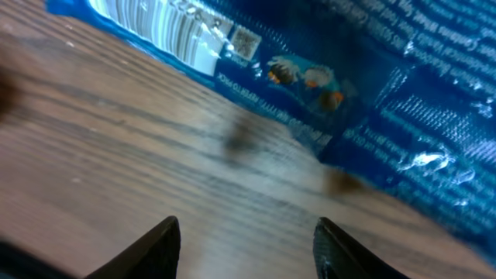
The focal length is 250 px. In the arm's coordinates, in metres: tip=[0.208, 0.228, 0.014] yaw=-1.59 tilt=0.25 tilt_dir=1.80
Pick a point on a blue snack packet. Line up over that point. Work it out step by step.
Blue snack packet: pixel (367, 72)
Where the gripper would land: (258, 190)
Gap right in the picture ~ 0.035 m
Gap up in the picture ~ 0.057 m
Picture right, in the arm's axes = (cos(yaw), sin(yaw)) = (cos(-1.59), sin(-1.59)) = (-0.019, -1.000)
Picture up, in the arm's axes = (-sin(yaw), cos(yaw)) = (1.000, -0.019)
Move = gap right * picture right + gap up * picture up = 0.035 * (-0.019, -1.000) + 0.057 * (1.000, -0.019) = (0.056, -0.036) m
Goal = tip + move = (0.208, 0.228) + (0.056, -0.036) = (0.264, 0.192) m
Distance to move = sqrt(0.056**2 + (-0.036)**2) = 0.067 m
Lined up to begin with (within 0.02 m)? 0.067 >= 0.02, so no
